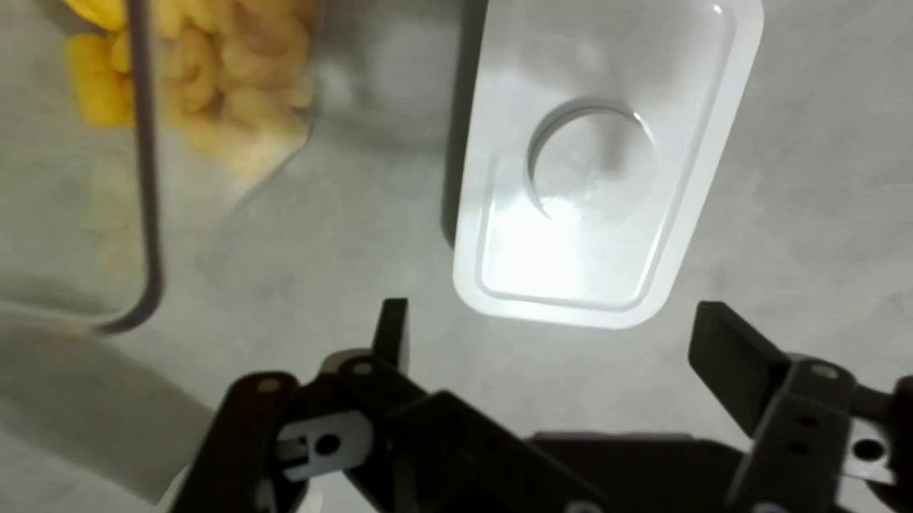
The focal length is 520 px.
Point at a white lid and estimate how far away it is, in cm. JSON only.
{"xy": [610, 83], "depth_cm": 24.1}
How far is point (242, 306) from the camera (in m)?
0.309
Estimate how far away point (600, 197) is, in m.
0.268
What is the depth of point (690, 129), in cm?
25.0
